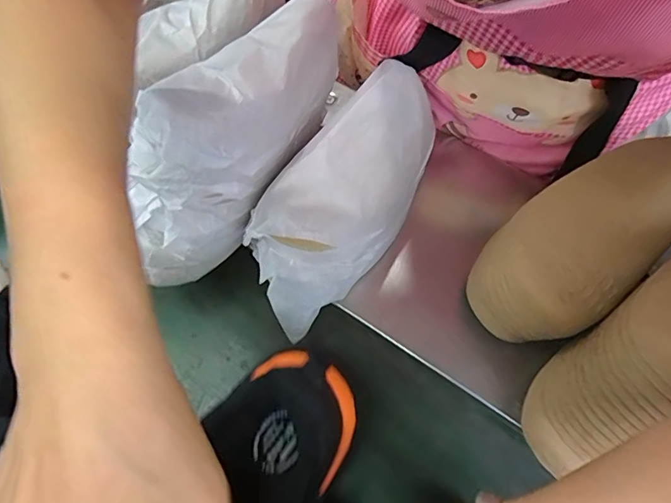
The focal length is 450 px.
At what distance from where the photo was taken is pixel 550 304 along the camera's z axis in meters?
0.326

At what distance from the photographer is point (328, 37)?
396mm

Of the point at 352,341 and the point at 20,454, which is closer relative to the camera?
the point at 20,454

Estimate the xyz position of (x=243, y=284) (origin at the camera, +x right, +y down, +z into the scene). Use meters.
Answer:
(-0.094, 0.031, 0.477)

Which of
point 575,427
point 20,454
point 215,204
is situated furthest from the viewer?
point 215,204

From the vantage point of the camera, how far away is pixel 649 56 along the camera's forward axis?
8.94 inches

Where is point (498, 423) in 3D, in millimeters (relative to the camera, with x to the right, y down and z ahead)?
(144, 148, 418)

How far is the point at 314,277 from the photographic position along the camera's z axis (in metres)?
0.398

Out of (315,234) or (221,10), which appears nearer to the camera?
(315,234)

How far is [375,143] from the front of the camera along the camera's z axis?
39.7 centimetres

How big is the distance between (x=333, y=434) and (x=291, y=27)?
1.135ft

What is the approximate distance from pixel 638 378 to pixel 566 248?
10.6 centimetres

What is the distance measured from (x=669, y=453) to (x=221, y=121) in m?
0.305

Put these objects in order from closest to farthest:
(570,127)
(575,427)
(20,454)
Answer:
1. (20,454)
2. (575,427)
3. (570,127)

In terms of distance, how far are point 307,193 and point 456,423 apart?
0.797 ft

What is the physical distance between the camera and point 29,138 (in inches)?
6.93

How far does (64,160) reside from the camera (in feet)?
0.563

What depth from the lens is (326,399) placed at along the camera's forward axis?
1.379ft

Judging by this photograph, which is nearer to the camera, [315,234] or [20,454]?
[20,454]

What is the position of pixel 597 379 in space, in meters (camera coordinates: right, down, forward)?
(0.163, 0.078, 0.292)

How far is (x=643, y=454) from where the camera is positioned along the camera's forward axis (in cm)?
18.9

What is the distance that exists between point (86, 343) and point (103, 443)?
0.032 meters

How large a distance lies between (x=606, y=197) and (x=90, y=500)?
0.362m
